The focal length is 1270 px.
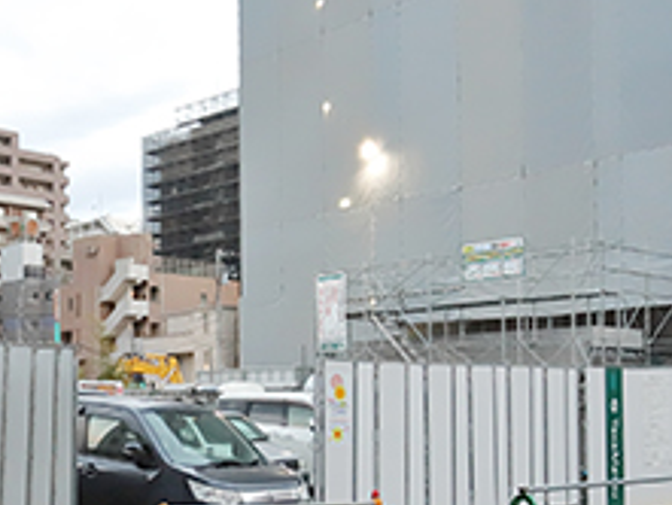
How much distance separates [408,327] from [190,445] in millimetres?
22609

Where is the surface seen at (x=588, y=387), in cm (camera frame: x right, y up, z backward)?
(351, -191, -1880)

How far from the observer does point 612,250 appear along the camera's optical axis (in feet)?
100

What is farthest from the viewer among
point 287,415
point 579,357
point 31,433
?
point 579,357

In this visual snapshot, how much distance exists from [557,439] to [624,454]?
1.65m

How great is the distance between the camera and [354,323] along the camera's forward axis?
118ft

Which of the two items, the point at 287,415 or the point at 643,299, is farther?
the point at 643,299

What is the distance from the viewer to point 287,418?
1961cm

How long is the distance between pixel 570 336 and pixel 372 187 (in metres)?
8.29

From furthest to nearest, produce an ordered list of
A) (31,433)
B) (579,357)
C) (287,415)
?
(579,357), (287,415), (31,433)

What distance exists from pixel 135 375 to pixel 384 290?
3277 centimetres

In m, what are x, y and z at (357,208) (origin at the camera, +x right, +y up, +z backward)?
(0.56, 1.25, -36.34)

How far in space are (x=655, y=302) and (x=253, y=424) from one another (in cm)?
1402

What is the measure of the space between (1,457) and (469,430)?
750cm

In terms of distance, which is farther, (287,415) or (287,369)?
(287,369)

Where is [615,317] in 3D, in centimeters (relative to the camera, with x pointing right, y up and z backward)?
(646, -151, -3115)

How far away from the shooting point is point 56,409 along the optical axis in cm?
1069

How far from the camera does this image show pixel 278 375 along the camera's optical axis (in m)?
35.2

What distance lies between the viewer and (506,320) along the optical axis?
3245 centimetres

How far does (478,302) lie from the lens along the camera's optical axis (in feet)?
107

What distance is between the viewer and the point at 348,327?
118 ft

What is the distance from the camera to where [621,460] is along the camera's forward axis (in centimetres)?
1922

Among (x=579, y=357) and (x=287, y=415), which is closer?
(x=287, y=415)
